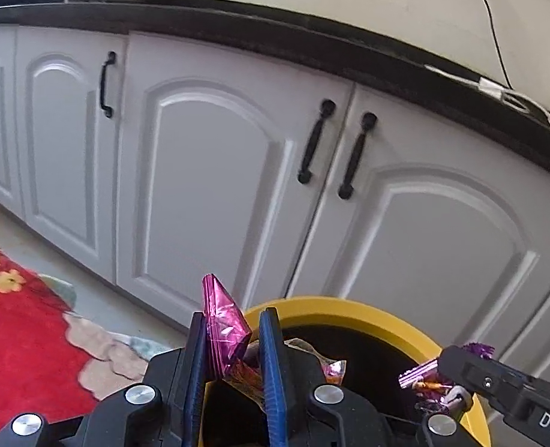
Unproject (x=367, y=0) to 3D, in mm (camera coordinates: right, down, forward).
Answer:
(271, -611, 864)

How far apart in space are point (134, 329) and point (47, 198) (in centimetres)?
41.5

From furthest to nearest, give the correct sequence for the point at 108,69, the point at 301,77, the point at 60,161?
1. the point at 60,161
2. the point at 108,69
3. the point at 301,77

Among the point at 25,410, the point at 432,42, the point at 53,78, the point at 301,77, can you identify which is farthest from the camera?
the point at 432,42

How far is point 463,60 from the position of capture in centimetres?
83.0

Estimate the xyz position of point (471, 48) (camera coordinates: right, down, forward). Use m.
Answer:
(0.536, -0.463, 0.807)

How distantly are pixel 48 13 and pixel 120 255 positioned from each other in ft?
1.882

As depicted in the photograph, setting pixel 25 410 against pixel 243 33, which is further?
pixel 243 33

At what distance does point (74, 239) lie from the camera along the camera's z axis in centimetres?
85.5

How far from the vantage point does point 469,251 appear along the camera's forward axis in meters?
0.480

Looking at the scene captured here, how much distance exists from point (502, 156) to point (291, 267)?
1.243ft

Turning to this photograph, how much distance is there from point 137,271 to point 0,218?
681 millimetres

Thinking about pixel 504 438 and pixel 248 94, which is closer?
pixel 248 94

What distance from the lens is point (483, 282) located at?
488 mm

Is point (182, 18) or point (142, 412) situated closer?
point (142, 412)

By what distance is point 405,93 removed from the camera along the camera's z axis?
1.407ft

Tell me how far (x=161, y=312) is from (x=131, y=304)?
5.37 inches

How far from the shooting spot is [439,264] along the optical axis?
1.665 ft

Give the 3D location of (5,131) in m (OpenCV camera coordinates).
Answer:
(-0.749, -0.272, 0.814)

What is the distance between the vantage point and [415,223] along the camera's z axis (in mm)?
500

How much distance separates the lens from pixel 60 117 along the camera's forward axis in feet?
2.287

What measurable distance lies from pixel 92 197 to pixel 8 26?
0.525 meters

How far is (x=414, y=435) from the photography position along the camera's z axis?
0.070m
